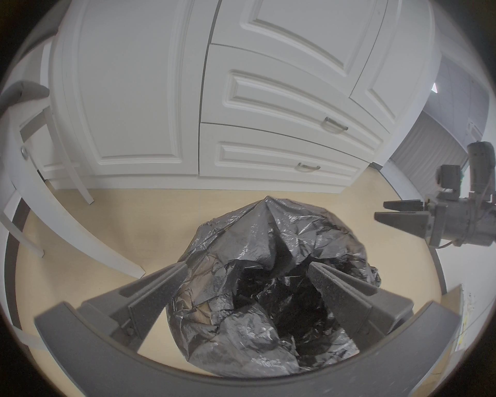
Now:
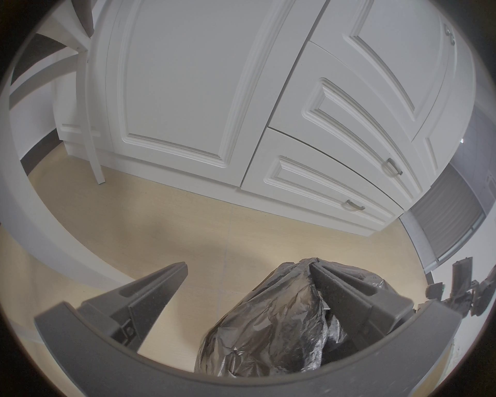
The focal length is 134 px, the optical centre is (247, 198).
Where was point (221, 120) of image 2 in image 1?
[165, 128]
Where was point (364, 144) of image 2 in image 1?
[293, 111]
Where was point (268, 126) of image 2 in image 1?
[201, 122]
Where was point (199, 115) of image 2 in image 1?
[148, 129]
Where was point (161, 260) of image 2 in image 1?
[151, 246]
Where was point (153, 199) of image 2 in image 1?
[135, 203]
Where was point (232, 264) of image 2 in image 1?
hidden
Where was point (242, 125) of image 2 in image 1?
[181, 127]
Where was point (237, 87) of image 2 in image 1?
[167, 101]
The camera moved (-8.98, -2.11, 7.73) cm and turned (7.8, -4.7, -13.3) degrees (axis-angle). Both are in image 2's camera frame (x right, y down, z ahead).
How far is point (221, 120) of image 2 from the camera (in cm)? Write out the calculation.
Match in image 1: (165, 128)
Lens distortion: too large to triangulate
Estimated depth: about 24.4 cm
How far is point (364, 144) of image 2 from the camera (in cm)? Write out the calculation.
Match in image 1: (293, 111)
Lens distortion: too large to triangulate
Estimated depth: about 24.8 cm
